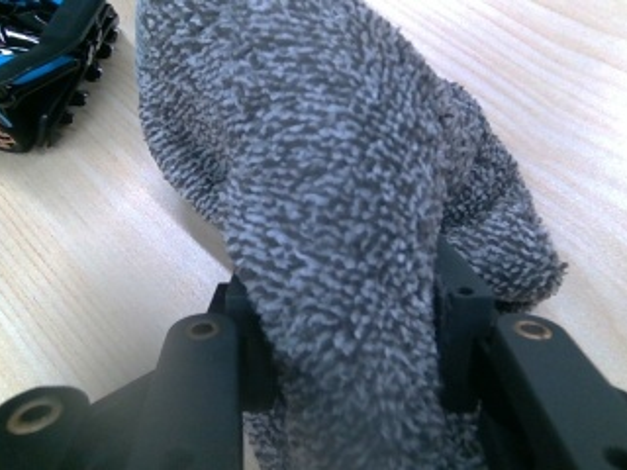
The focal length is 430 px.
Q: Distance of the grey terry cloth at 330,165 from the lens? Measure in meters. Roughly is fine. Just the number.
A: 0.07
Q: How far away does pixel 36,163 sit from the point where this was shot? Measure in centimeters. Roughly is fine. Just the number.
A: 14
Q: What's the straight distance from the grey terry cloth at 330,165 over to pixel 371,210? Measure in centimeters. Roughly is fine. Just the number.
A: 1
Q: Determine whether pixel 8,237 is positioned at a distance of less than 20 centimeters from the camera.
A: yes
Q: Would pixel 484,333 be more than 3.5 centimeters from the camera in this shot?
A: yes
